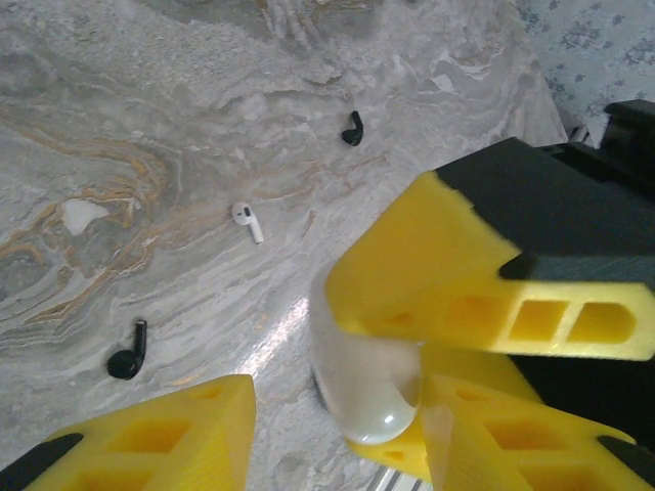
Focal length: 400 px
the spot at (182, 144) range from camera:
25.3 centimetres
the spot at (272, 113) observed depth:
29.4 centimetres
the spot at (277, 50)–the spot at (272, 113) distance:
5.0 centimetres
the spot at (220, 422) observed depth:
6.9 centimetres
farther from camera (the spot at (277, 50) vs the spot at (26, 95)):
the spot at (277, 50)
